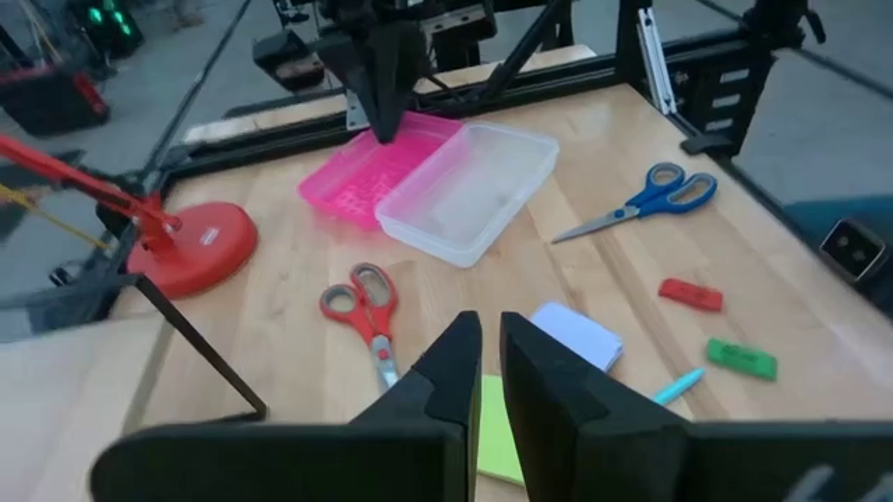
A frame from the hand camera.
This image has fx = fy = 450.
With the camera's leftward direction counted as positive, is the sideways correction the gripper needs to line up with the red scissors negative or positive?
positive

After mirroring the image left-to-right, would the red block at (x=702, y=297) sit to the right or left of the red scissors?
left

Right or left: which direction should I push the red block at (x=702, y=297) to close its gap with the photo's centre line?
left

